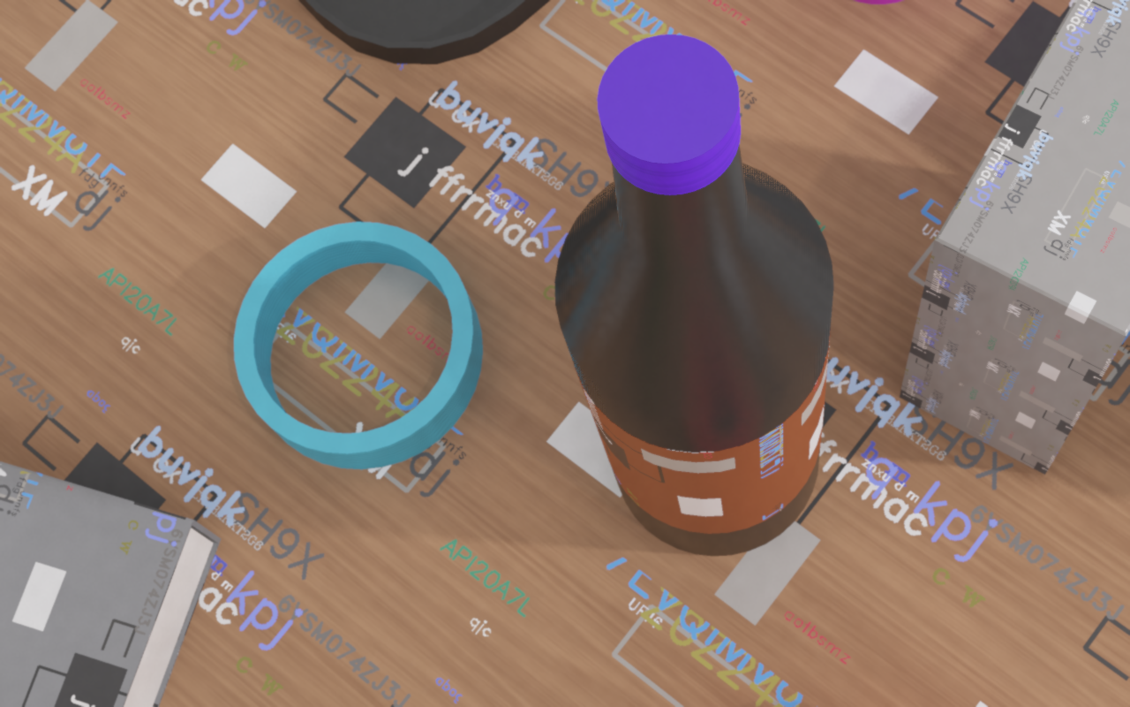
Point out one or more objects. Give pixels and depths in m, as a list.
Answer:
- bottle (696,309): 0.443 m

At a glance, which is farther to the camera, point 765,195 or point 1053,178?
point 1053,178

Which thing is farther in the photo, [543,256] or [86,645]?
[543,256]

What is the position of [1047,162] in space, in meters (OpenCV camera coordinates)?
(0.138, -0.055, 0.512)

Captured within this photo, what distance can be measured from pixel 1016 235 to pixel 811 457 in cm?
11.9

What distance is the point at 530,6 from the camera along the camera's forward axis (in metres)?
0.720

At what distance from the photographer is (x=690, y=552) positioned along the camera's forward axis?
25.65 inches

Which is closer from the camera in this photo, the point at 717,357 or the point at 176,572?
the point at 717,357

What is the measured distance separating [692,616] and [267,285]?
20.2 centimetres

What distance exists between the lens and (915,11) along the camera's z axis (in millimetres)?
708

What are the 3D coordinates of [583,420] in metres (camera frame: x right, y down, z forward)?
(0.007, 0.025, 0.672)

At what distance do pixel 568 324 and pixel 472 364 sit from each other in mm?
190

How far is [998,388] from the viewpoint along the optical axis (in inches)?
23.27

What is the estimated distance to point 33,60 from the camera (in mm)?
747

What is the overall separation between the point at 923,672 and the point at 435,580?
0.588 ft

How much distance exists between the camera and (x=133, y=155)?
2.389 feet

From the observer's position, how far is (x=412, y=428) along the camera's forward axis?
2.144ft

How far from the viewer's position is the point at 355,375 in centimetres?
68.8
